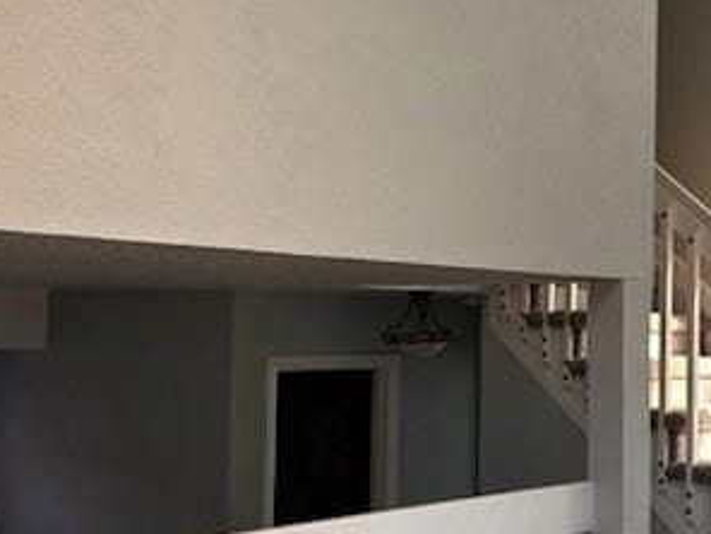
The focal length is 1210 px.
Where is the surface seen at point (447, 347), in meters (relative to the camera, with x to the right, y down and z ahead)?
(0.47, 0.41, 6.18)

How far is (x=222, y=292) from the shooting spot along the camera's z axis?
561 centimetres

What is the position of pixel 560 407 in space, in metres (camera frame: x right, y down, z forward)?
(0.80, 0.55, 4.69)

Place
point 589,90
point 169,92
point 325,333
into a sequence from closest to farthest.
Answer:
point 169,92
point 589,90
point 325,333

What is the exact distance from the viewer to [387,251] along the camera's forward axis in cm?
232

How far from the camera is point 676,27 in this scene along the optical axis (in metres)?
5.69

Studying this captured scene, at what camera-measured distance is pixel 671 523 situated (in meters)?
3.98

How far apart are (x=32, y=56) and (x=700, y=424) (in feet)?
10.1

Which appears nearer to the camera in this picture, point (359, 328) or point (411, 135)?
point (411, 135)

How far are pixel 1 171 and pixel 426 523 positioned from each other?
1.27 m

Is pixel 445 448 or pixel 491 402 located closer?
pixel 491 402

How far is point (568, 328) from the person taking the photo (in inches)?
178

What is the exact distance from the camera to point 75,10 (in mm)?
1815

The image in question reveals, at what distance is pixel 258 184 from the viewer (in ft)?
6.80

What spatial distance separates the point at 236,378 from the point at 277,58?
3.70 metres

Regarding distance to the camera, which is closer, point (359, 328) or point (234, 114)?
point (234, 114)

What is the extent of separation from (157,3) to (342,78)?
0.40 metres

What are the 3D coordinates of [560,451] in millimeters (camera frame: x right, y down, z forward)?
(823, 737, 4801)

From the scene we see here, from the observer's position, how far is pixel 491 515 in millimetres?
2735

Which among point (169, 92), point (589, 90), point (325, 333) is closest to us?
point (169, 92)

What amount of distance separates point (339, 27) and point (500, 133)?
52 cm

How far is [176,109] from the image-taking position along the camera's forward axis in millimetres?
1947

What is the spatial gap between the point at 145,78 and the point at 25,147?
0.76ft
